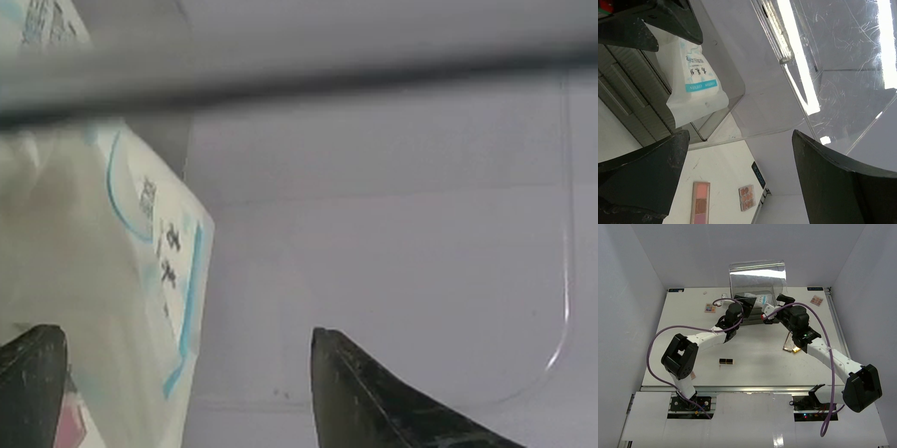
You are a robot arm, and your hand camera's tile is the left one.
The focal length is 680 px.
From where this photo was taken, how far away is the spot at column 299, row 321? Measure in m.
About 0.738 m from the camera.

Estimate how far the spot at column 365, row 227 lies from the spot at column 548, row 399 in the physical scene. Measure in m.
roughly 0.254 m

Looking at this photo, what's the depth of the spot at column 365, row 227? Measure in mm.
It's roughly 771 mm from the lens.

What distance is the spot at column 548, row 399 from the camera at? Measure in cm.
Roughly 66.6 cm.

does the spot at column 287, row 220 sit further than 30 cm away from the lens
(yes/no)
Yes

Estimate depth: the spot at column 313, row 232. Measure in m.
The camera is 0.779 m from the spot at column 313, row 232.

